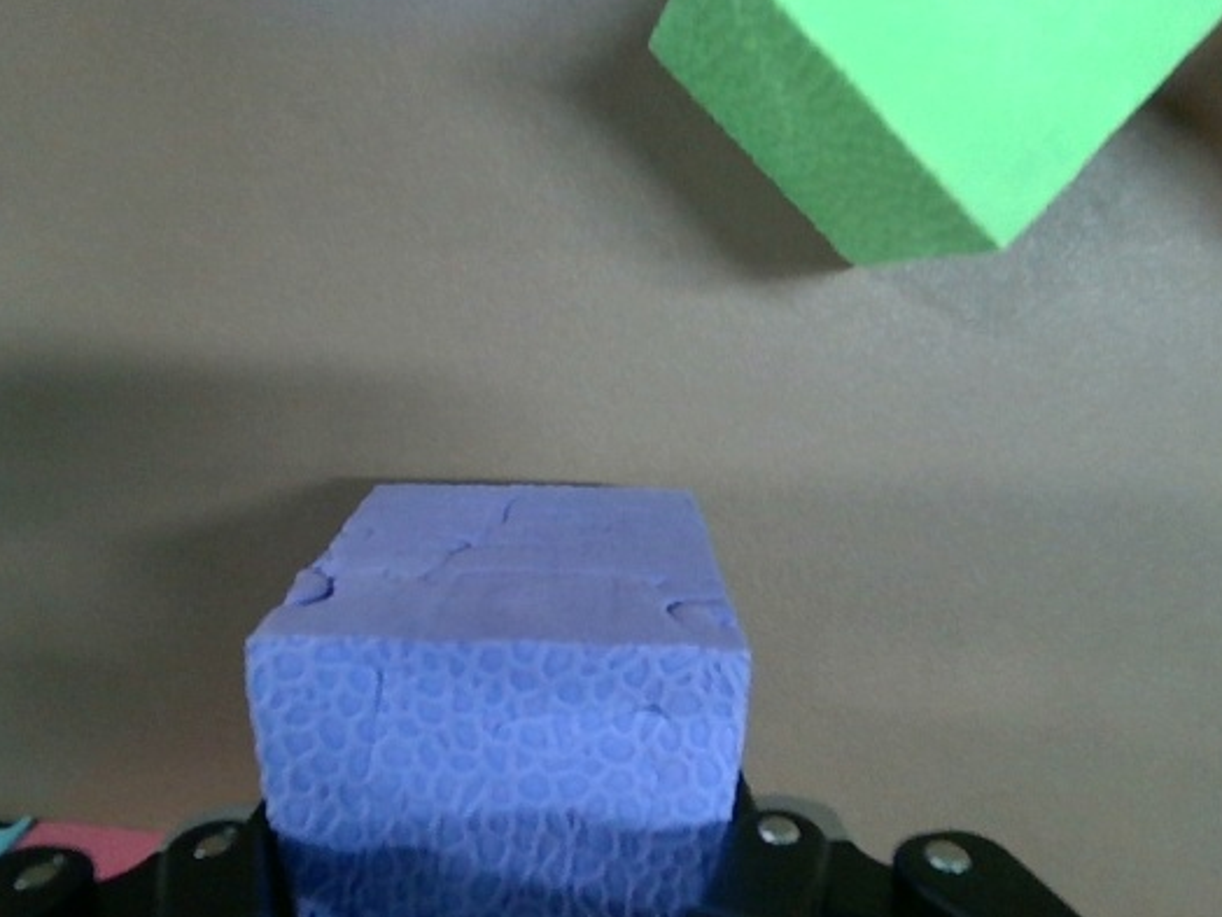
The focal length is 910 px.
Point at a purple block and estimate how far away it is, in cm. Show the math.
Position in the image: (500, 680)
Opposite edges: (255, 728), (742, 728)
Size in the image = 742 - 255 = 487 px
Physical size ≈ 5.6 cm
Distance = focal length × physical size / size in the image = 910 × 5.6 / 487 = 10.5 cm
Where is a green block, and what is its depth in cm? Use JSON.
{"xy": [919, 31], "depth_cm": 12.0}
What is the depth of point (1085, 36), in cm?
12.1
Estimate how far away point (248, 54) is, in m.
0.17
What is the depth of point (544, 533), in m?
0.14
